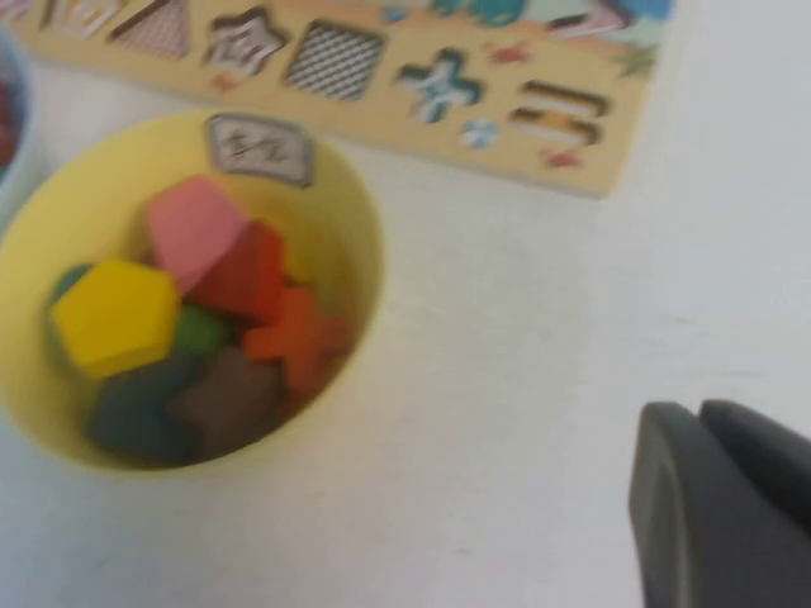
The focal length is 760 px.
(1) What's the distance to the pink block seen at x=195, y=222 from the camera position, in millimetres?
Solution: I'd estimate 260 mm.
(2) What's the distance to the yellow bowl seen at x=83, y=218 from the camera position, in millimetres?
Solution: I'd estimate 257 mm.
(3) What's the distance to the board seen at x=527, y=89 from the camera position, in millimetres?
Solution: I'd estimate 311 mm.
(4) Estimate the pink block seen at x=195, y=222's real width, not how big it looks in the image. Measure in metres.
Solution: Maybe 0.033 m.
